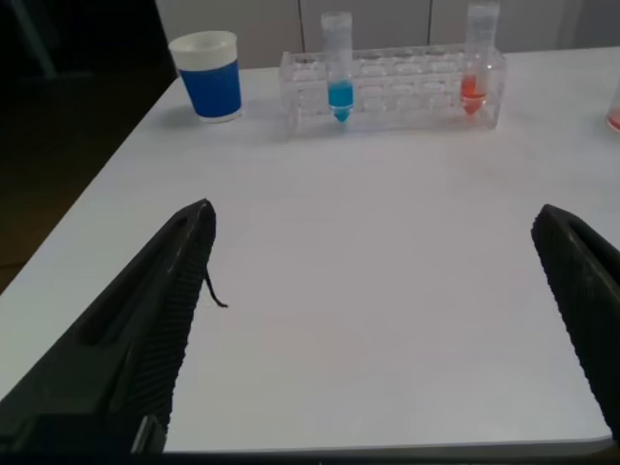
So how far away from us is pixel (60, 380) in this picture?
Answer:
Close to 2.6 in.
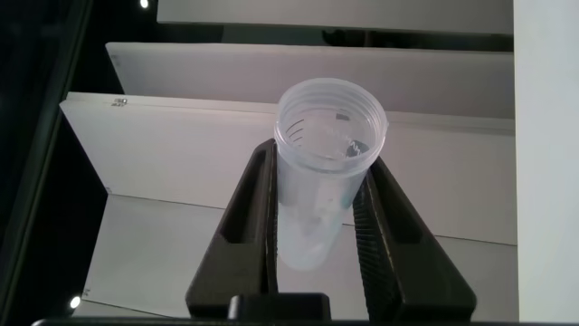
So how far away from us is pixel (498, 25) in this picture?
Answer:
Close to 48.6 in.
